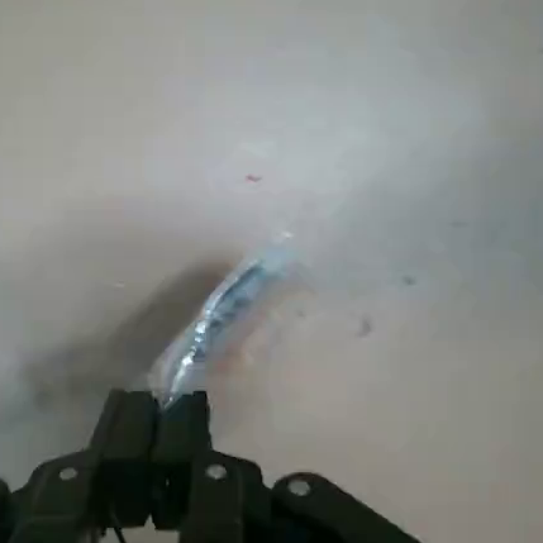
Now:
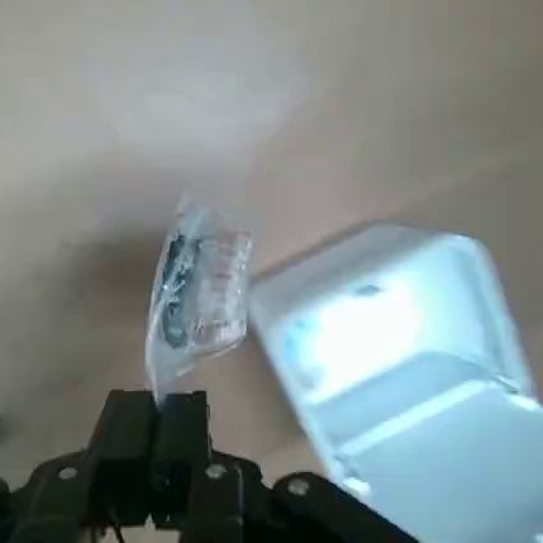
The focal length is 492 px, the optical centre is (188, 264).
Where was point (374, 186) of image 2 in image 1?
out of view
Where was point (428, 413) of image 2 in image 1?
out of view
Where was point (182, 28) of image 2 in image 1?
out of view
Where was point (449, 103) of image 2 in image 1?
out of view
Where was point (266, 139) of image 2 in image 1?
out of view
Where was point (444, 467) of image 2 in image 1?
out of view
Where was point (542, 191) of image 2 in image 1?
out of view
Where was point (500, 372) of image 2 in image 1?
out of view
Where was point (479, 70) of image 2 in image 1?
out of view
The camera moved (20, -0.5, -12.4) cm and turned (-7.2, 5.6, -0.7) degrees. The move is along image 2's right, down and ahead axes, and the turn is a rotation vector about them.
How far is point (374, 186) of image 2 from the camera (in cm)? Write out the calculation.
Same point in image 1: out of view, so can't triangulate
Depth by eye ≈ 41.4 cm
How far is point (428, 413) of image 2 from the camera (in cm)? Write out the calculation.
Same point in image 1: out of view, so can't triangulate
Depth by eye ≈ 34.7 cm
